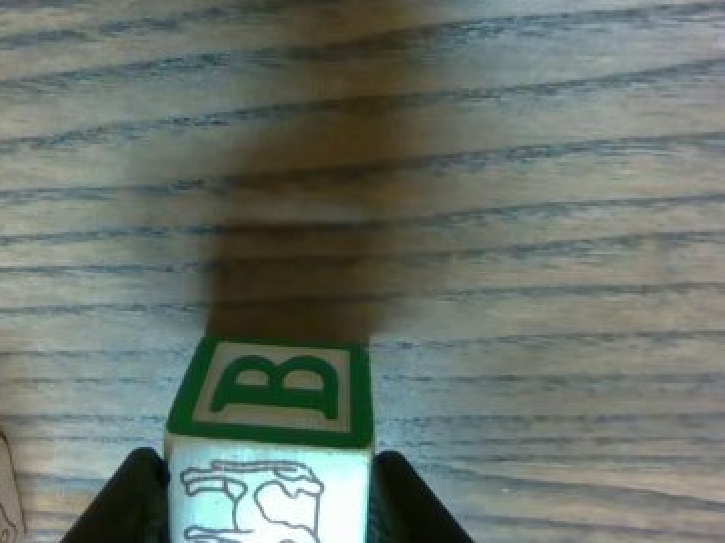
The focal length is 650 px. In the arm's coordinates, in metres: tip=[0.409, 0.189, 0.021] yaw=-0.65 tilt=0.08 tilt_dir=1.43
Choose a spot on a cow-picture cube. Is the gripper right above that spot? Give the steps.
Cow-picture cube: pixel (268, 430)
Spot straight below the gripper: (286, 484)
Error right in the picture ≈ -0.003 m
Error up in the picture ≈ 0.012 m
Picture right, in the arm's axes = (cos(yaw), sin(yaw)) = (cos(-0.65), sin(-0.65)) = (0.796, -0.605)
Picture up, in the arm's axes = (-sin(yaw), cos(yaw)) = (0.605, 0.796)
Move = error right · picture right + error up · picture up = -0.003 · (0.796, -0.605) + 0.012 · (0.605, 0.796) = (0.005, 0.011) m
New position = tip + move = (0.409, 0.189) + (0.005, 0.011) = (0.414, 0.200) m
Length of the move = √(0.005² + 0.011²) = 0.012 m
Lined up (within 0.02 m)? 0.012 < 0.02, so yes
